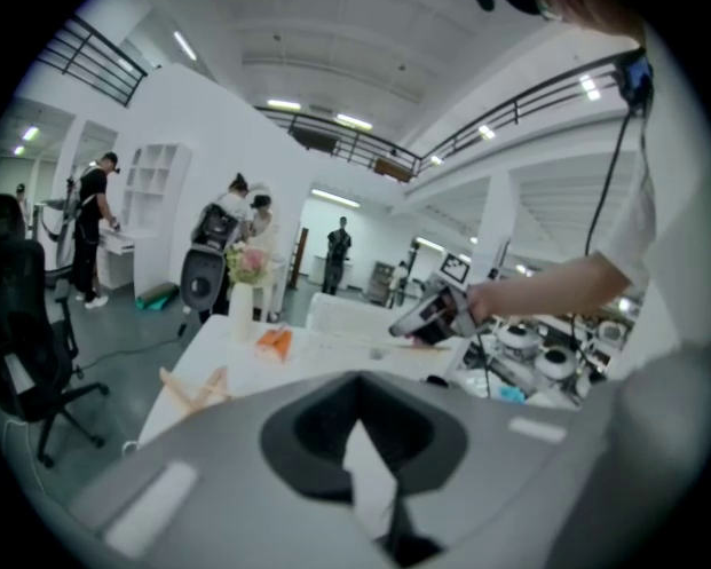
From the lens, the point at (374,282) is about 487 centimetres away.
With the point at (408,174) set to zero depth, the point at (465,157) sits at -184 centimetres.
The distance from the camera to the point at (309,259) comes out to 436 centimetres.
